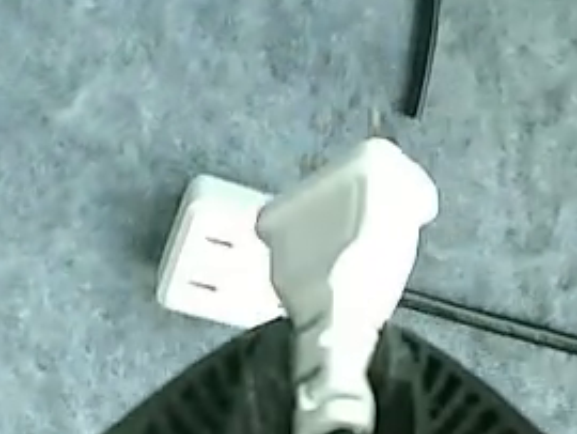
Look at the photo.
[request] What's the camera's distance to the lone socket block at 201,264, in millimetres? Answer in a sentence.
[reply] The picture puts the lone socket block at 201,264 at a depth of 226 millimetres.
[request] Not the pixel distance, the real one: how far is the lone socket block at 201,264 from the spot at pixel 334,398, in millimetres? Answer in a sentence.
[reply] A straight line from the lone socket block at 201,264 to the spot at pixel 334,398 would be 118 millimetres long.
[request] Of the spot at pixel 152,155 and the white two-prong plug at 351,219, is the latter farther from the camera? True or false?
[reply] False.
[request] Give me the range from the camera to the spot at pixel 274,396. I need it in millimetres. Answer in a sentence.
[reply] The scene depth at the spot at pixel 274,396 is 115 millimetres.
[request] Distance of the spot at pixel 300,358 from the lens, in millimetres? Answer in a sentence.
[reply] From the lens, the spot at pixel 300,358 is about 117 millimetres away.
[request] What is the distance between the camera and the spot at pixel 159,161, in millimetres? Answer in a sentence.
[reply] The camera's distance to the spot at pixel 159,161 comes out to 240 millimetres.
